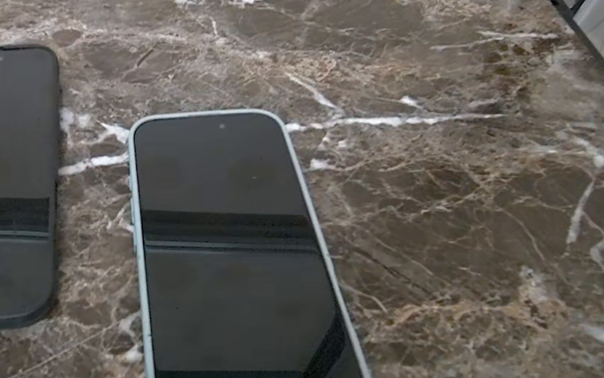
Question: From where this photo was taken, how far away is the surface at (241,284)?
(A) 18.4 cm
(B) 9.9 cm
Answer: (A) 18.4 cm

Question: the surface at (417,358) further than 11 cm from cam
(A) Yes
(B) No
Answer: (A) Yes

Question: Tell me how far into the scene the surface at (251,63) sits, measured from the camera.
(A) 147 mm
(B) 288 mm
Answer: (B) 288 mm

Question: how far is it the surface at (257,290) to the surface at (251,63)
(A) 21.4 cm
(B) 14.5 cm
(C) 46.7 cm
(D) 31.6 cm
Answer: (B) 14.5 cm

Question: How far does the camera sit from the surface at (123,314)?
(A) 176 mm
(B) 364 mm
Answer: (A) 176 mm

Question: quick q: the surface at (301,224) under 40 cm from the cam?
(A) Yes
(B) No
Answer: (A) Yes

